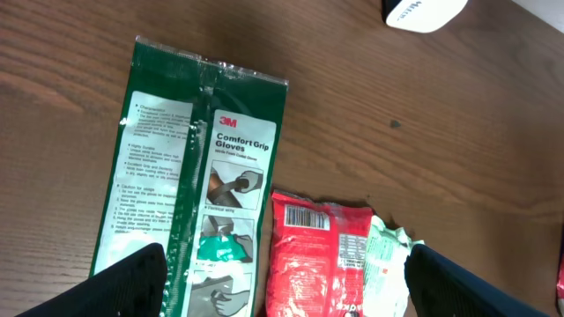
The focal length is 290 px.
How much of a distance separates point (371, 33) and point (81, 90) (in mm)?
315

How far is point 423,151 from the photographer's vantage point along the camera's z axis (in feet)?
1.20

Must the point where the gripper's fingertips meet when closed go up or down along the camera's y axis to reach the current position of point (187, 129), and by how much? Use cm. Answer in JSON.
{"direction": "up", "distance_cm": 5.9}

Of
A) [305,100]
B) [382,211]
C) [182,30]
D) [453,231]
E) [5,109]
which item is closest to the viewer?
[5,109]

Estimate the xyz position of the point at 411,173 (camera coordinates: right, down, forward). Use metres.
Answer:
(0.159, 0.018, 0.356)

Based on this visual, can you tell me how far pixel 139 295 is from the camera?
81 mm

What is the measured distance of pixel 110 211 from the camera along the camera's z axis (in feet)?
0.73

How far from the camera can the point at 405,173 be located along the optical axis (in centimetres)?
35.2

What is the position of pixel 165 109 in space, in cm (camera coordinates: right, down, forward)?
(-10.2, -4.3, 24.3)

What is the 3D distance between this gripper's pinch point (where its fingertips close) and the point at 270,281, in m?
0.18

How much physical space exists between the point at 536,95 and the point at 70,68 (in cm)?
64.2

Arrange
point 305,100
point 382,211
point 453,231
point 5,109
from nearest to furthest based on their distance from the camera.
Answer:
point 5,109 → point 305,100 → point 382,211 → point 453,231

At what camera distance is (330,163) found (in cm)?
31.4

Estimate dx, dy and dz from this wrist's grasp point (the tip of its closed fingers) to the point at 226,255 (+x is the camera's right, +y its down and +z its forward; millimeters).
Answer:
(-50, 50, 152)

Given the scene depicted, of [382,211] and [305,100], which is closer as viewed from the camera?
[305,100]

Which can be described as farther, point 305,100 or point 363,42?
point 363,42

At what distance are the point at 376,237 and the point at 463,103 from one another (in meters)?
0.25

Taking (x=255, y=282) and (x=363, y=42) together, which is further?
(x=363, y=42)

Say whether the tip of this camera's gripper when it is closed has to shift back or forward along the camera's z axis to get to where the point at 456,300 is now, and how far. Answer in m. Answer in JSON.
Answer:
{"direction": "back", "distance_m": 0.027}

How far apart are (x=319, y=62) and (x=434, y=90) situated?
0.581ft

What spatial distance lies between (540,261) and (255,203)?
0.47 meters

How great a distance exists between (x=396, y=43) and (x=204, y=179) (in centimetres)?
29.5

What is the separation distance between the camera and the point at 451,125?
39.0 cm

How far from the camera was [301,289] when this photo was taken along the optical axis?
254 mm

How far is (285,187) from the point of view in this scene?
0.29 m

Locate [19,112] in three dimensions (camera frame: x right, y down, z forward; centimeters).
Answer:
(-20.3, -3.6, 21.7)

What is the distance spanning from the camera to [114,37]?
24.6cm
